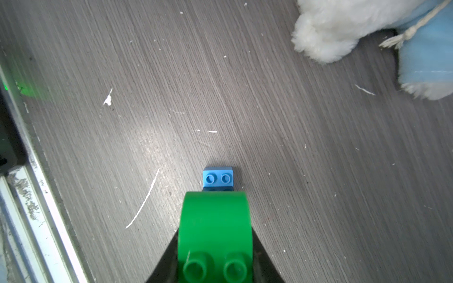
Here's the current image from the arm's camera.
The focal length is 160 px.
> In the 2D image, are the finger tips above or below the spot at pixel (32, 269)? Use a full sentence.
In the 2D image, the finger tips are above the spot at pixel (32, 269).
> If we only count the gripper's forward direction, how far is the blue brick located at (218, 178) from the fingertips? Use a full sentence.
Depth-wise, along the approach, the blue brick located at (218, 178) lies in front of the fingers by 0.069m.
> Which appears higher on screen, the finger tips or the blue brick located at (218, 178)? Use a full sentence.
In the photo, the blue brick located at (218, 178) appears higher than the finger tips.
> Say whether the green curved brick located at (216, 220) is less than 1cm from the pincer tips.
no
